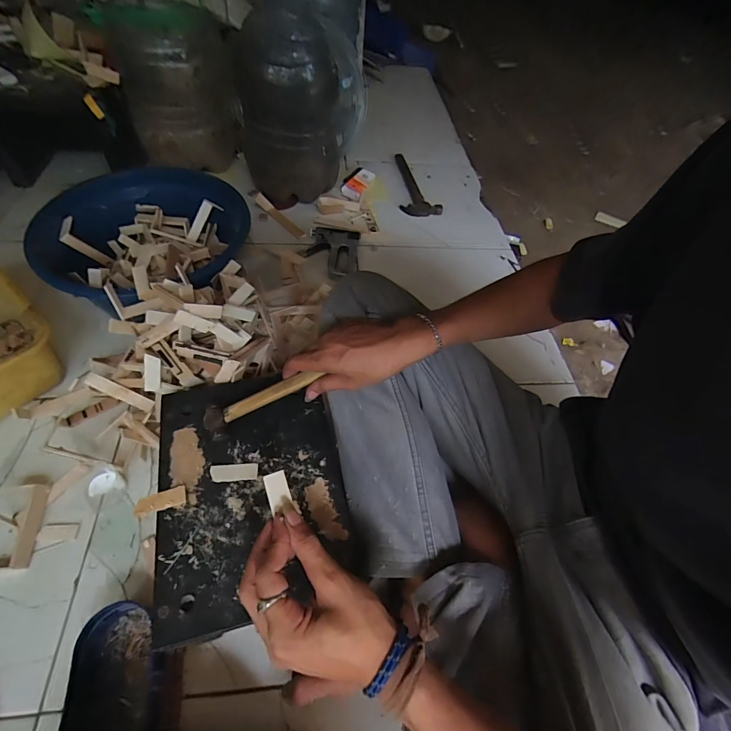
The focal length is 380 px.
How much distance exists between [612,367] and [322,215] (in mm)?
774

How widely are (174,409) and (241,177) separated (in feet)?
2.46

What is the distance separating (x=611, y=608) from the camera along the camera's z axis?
0.35 metres

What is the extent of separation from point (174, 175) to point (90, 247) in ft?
0.68

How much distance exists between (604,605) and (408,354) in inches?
11.94

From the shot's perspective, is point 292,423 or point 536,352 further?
point 536,352

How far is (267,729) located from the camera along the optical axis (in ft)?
1.38

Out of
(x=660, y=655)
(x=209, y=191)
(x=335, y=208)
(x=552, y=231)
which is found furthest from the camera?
(x=552, y=231)

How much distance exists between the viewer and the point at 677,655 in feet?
1.06

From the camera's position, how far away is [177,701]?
1.398ft

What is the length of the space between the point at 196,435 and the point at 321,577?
26.0 centimetres

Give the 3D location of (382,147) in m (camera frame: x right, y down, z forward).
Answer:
(0.050, -0.648, 1.123)

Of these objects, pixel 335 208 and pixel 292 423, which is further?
pixel 335 208

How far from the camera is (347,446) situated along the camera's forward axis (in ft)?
1.61

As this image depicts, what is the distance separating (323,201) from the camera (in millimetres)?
949

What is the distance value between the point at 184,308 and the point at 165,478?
0.688ft

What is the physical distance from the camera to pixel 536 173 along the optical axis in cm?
160.1

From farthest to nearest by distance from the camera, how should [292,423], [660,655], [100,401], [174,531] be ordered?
[100,401], [292,423], [174,531], [660,655]

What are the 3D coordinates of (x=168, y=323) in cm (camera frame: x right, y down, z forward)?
(-26.5, -5.6, 50.9)

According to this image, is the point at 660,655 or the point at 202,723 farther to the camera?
the point at 202,723

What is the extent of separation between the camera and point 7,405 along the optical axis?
0.57 metres

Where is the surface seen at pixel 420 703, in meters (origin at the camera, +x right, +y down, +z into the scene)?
(0.037, 0.225, 0.252)

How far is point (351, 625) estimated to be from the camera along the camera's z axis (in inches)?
10.69
